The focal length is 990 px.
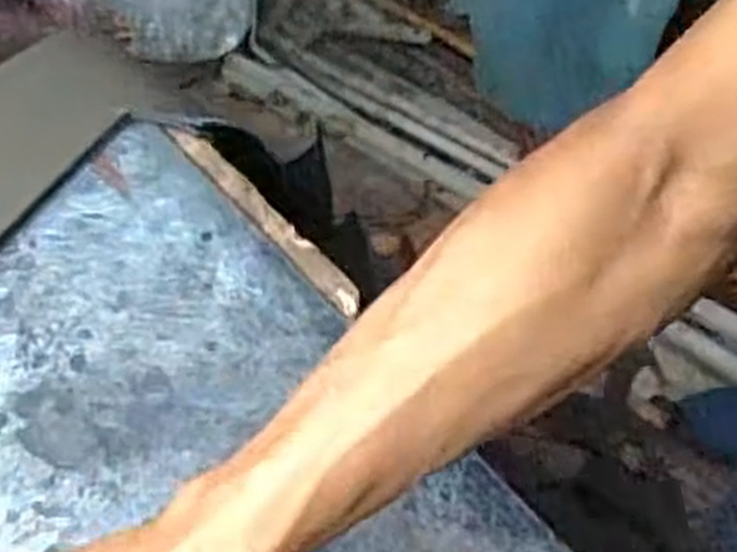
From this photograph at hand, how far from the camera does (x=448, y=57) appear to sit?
74.53 inches

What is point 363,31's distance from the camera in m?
1.946

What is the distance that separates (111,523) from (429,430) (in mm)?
207

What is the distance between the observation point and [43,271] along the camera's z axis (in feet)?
1.937

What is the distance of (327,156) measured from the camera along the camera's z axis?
1.884 metres

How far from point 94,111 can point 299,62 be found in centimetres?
127.1

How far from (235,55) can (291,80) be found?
4.77 inches

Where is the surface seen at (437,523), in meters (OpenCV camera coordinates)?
(0.032, 0.120, 0.499)

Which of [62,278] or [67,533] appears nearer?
[67,533]

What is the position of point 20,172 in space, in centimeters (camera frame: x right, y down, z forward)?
(-25.6, -7.6, 70.6)

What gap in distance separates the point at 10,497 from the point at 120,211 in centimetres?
19.1

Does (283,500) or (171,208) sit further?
(171,208)

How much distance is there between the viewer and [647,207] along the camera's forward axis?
35.7 cm

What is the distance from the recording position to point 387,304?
388mm

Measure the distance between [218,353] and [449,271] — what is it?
217 mm

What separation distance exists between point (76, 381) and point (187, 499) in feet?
0.607

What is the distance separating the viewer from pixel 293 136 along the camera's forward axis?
191.1 centimetres

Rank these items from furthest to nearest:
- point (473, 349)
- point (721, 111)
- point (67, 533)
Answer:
1. point (67, 533)
2. point (473, 349)
3. point (721, 111)

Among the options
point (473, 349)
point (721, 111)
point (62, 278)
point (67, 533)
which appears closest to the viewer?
point (721, 111)

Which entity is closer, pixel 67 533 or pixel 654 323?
pixel 654 323

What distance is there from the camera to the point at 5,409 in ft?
1.764

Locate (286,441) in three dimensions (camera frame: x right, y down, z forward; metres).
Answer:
(-0.032, 0.062, 0.378)

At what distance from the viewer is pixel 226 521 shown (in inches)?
14.66
